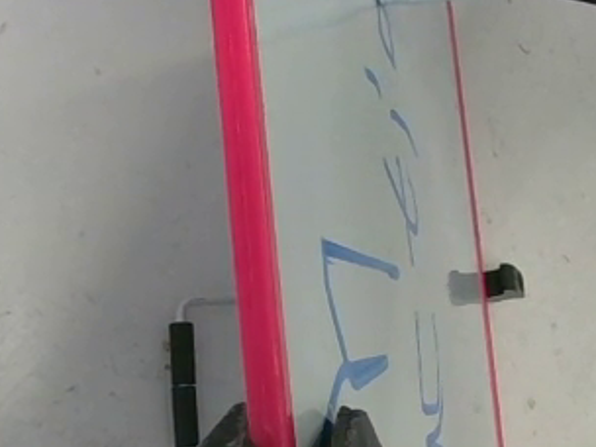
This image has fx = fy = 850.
pixel (269, 300) compared to pixel (371, 318), nearer: pixel (269, 300)
real distance pixel (371, 318) to pixel (234, 210) (cm): 6.0
distance pixel (22, 310) to pixel (383, 144) (cm): 19.3
pixel (234, 210) vs pixel (391, 230) closest: pixel (234, 210)
distance camera to pixel (10, 46) (cm): 36.9
range to pixel (22, 310) (cm): 34.5
